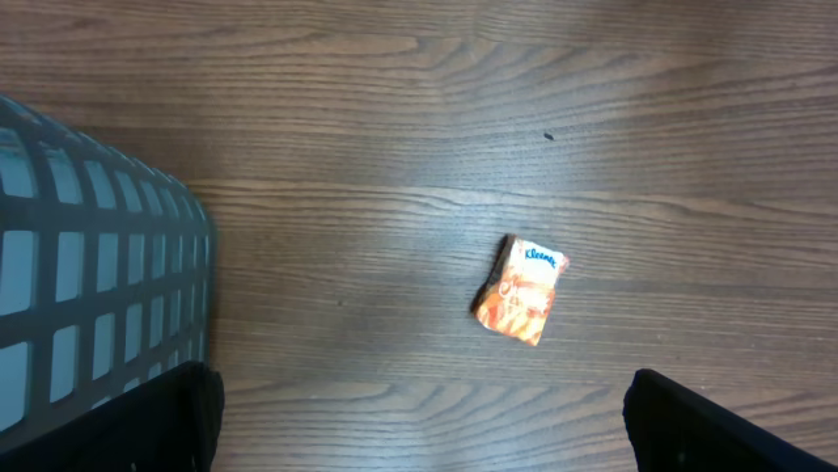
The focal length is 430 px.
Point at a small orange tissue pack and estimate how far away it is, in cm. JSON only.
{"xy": [516, 299], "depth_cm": 32.4}
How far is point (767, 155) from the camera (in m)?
0.362
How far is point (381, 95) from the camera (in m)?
0.348
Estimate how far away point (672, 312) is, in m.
0.360
